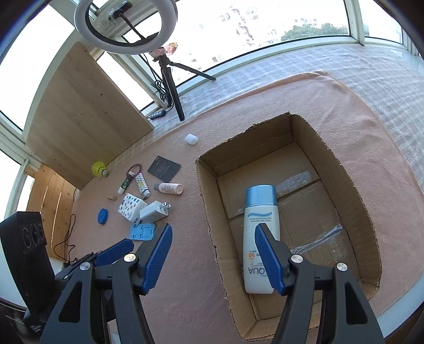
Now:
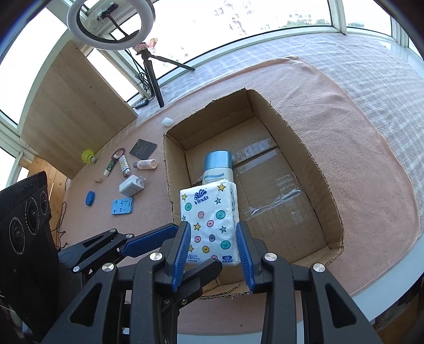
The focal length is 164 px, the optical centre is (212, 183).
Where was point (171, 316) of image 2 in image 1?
on the gripper
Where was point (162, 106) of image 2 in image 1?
[182, 120]
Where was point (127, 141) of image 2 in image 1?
[144, 156]
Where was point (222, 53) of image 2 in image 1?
[244, 62]
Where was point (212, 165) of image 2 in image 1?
[255, 201]
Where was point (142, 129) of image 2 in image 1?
[161, 144]
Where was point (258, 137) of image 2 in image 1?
[299, 167]
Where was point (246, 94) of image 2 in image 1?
[289, 119]
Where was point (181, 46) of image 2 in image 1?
[200, 53]
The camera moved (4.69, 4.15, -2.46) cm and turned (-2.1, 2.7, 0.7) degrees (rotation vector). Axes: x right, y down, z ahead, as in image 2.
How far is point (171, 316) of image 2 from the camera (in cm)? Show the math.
Match in image 1: it moves with the camera, so can't triangulate
Depth by eye ≈ 6.5 cm
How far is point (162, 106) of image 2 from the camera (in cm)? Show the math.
Match in image 1: (182, 120)
Lens distortion: too large to triangulate
Depth by eye ≈ 43.8 cm
